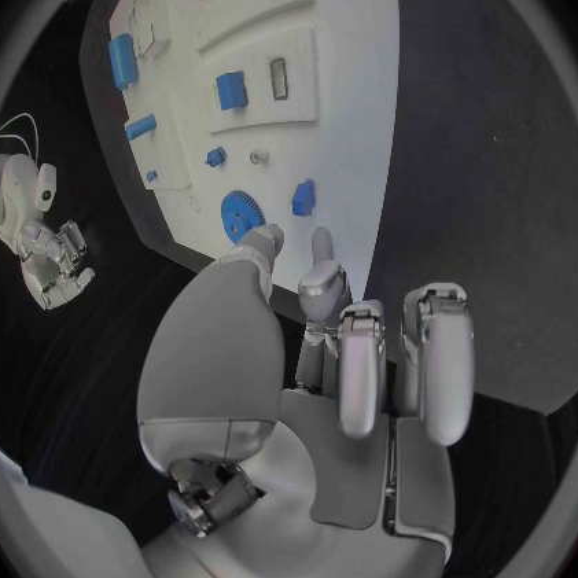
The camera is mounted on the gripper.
The gear at (242, 213) — depth?
a) 9.6 cm b) 39.4 cm c) 19.5 cm
-> c
How far away from the viewer does point (343, 256) sit?
a) 18.6 cm b) 41.9 cm c) 28.0 cm d) 12.4 cm
-> a
Check: point (194, 131) nearer than 30 cm to camera?
a) No b) Yes
-> b
